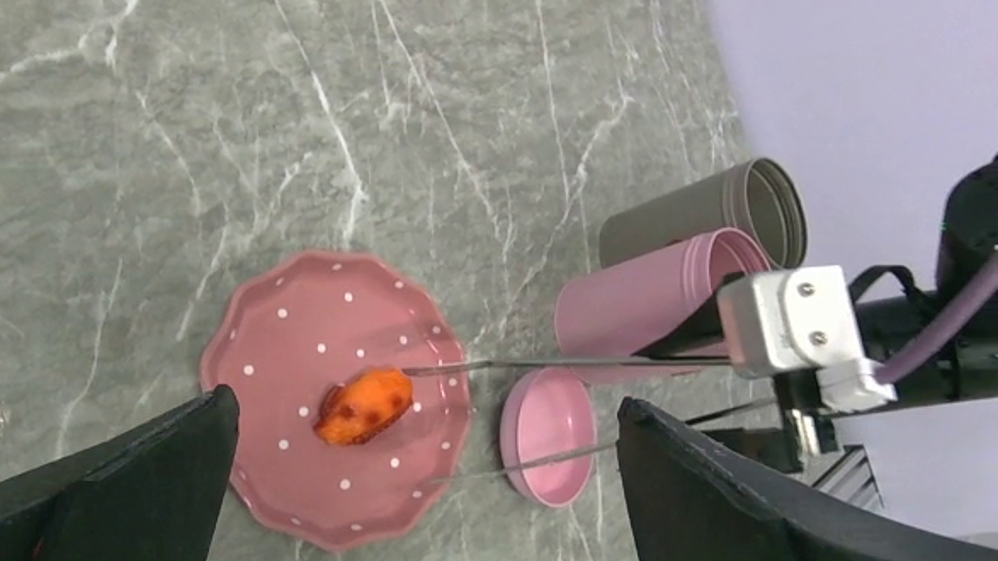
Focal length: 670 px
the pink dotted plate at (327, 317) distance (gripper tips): 31.8 centimetres
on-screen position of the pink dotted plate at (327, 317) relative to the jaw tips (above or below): above
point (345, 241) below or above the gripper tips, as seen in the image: above
